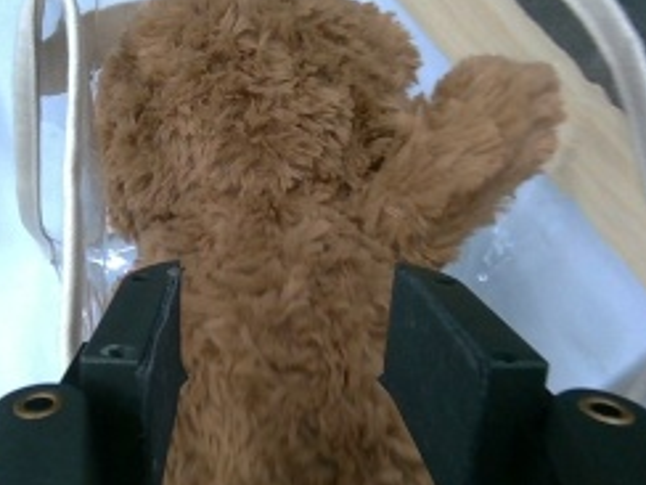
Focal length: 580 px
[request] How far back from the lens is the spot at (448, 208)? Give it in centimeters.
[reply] Depth: 19.6 centimeters.
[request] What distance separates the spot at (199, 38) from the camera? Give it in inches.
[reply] The depth is 7.8 inches.
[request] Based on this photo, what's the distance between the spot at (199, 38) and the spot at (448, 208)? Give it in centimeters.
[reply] Approximately 10.2 centimeters.
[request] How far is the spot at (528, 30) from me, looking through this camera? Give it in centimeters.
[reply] It's roughly 44.3 centimeters from the lens.
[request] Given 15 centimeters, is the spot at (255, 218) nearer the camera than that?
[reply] No.
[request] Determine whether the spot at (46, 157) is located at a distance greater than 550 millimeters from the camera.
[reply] No.
